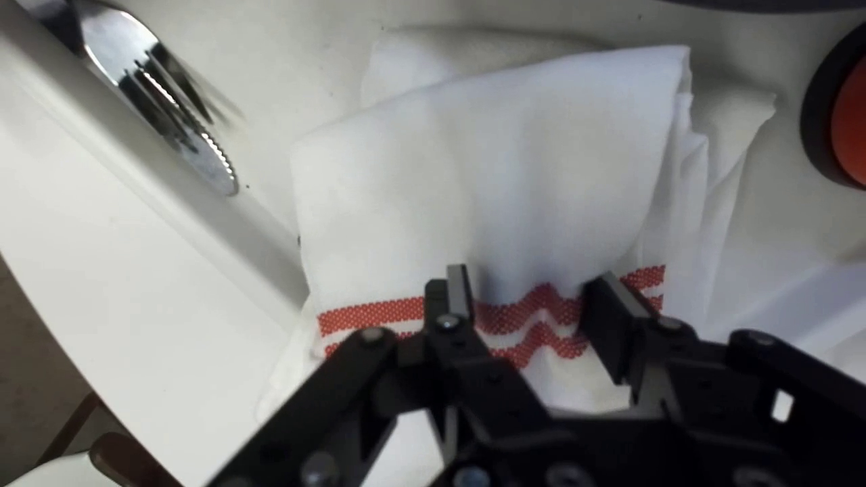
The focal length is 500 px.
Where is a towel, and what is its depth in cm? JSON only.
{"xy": [518, 164], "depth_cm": 15.6}
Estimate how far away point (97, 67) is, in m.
0.206
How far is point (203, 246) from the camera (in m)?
0.214
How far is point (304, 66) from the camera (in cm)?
20.3
